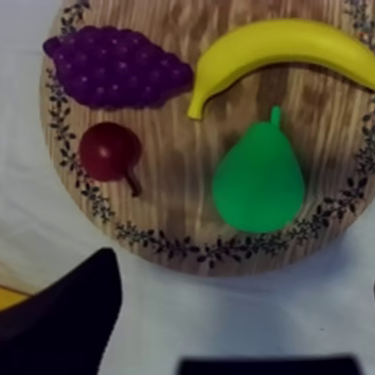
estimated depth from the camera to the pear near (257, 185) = 28 centimetres
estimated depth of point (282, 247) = 33 centimetres
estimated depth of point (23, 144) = 40 centimetres
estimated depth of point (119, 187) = 37 centimetres
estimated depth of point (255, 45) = 28 centimetres
